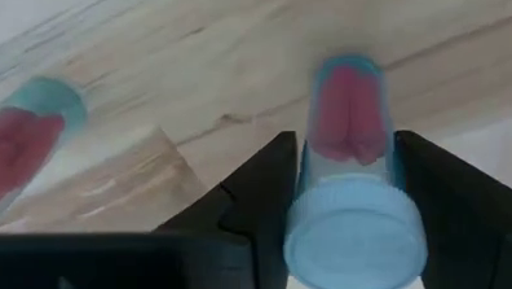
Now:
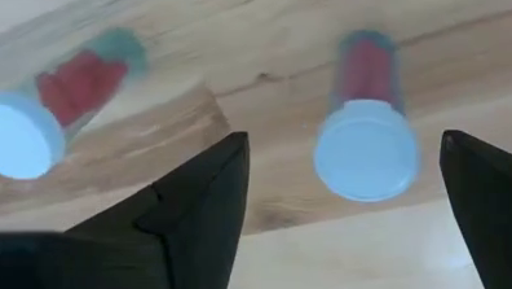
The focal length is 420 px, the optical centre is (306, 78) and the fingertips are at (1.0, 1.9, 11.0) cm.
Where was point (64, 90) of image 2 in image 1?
out of view
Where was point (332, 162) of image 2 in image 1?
[310, 259]
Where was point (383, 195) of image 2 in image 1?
[380, 288]
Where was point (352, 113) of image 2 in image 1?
[333, 198]
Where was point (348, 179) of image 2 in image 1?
[335, 278]
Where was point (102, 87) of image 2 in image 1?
[31, 152]
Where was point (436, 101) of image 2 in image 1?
[433, 129]
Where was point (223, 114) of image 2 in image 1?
[186, 164]
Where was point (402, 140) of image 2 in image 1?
[399, 227]
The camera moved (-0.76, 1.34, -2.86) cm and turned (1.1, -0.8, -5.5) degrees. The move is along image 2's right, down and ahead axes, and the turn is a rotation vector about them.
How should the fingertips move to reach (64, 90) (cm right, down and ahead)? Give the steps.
Same point in image 1: out of view, so can't triangulate
Depth ≈ 12.8 cm
Right of the camera = (x - centre x) × depth / focal length = (64 - 306) × 12.8 / 420 = -7.4 cm
Down from the camera = (y - centre y) × depth / focal length = (90 - 78) × 12.8 / 420 = 0.4 cm
Offset = (right, down, depth) - fingertips = (-7.4, 0.4, 12.8) - (1.0, 1.9, 11.0) = (-8.4, -1.5, 1.8) cm
Between the fingers? no
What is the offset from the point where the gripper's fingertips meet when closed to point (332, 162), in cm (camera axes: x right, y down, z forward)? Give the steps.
Same point in image 1: (310, 259)
Lens distortion: small
Corrected for the turn = (310, 259) rotated by (-1.1, 0.8, 5.5) degrees = (298, 268)
Parallax in y = 268 - 162 = 106 px
Pixels from centre = 268 - 78 = 190 px
Depth = (focal length × move down - pixels from centre × move ahead) / parallax = (420 × 1.34 - 190 × (-2.86)) / 106 = (562.8 - (-543.4)) / 106 = 1106.2 / 106 = 10.4 cm
Right of the camera = (x - centre x) × depth / focal length = (332 - 306) × 10.4 / 420 = 0.6 cm
Down from the camera = (y - centre y) × depth / focal length = (162 - 78) × 10.4 / 420 = 2.1 cm
Offset = (right, down, depth) - fingertips = (0.6, 2.1, 10.4) - (1.0, 1.9, 11.0) = (-0.4, 0.2, -0.6) cm
Between the fingers? yes
